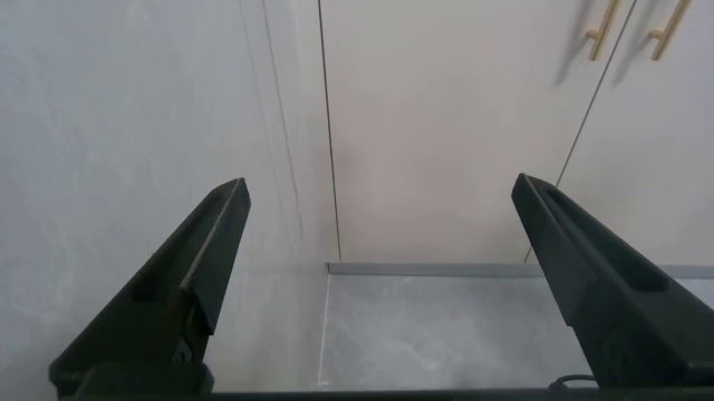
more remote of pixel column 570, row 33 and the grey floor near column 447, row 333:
The grey floor near column 447, row 333.
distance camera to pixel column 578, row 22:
46 cm.
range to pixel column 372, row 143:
60 cm.
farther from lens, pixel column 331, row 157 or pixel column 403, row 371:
Pixel column 403, row 371.
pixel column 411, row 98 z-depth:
54 cm.
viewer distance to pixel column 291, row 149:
46 cm.
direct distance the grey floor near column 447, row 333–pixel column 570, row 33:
60 cm.
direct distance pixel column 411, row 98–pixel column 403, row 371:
54 cm.
